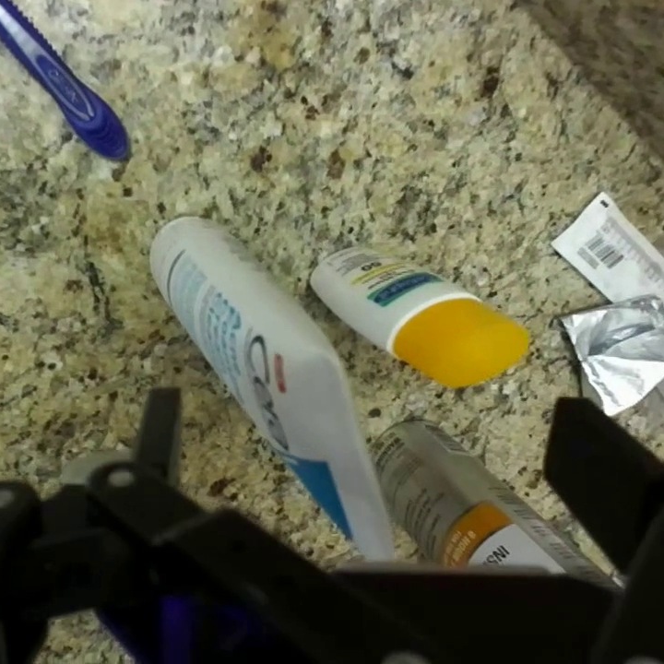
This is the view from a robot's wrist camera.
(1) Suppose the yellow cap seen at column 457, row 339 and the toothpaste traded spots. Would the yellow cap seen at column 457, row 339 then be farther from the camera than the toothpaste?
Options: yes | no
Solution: no
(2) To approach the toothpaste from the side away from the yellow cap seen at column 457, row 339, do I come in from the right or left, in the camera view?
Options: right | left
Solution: left
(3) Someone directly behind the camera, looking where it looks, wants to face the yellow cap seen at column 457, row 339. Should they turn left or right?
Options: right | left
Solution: right
